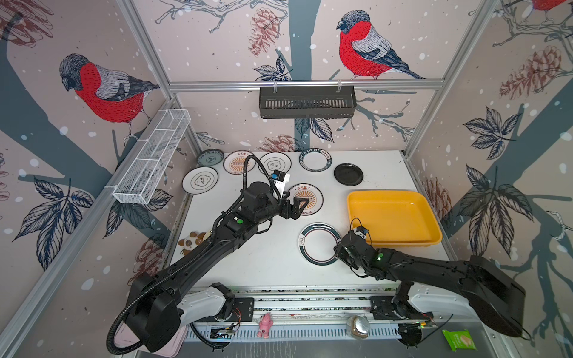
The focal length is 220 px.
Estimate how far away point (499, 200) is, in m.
0.70
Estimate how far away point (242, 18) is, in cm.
78.2
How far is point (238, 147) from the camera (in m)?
1.25
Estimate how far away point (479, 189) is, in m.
0.77
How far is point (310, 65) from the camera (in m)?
0.91
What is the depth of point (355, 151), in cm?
125.1
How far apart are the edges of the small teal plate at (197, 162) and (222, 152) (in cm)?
14.6
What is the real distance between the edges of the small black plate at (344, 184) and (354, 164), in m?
0.13
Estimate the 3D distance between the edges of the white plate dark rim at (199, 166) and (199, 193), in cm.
16.2
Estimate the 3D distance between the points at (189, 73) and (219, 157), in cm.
44.9
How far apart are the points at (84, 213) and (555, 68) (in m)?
1.27
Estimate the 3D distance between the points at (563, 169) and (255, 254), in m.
0.95
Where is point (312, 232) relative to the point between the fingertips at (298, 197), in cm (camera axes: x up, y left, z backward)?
-16.9, -6.0, -15.8
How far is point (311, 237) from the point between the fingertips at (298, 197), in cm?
24.0
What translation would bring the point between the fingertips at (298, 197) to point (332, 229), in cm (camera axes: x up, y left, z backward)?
-15.4, -14.6, -14.9
